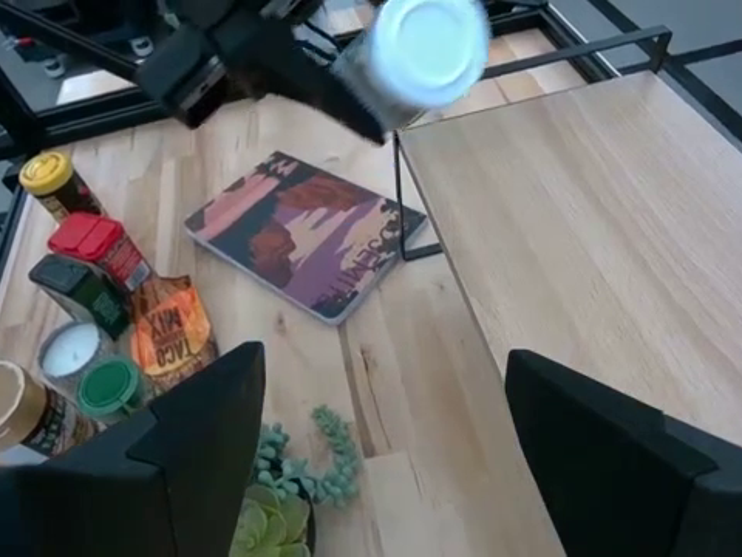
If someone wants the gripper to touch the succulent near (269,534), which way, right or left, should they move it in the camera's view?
left
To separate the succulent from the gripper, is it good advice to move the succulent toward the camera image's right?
no
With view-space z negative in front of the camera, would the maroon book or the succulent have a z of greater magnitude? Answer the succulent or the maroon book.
the maroon book
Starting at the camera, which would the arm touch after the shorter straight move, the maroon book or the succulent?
the succulent
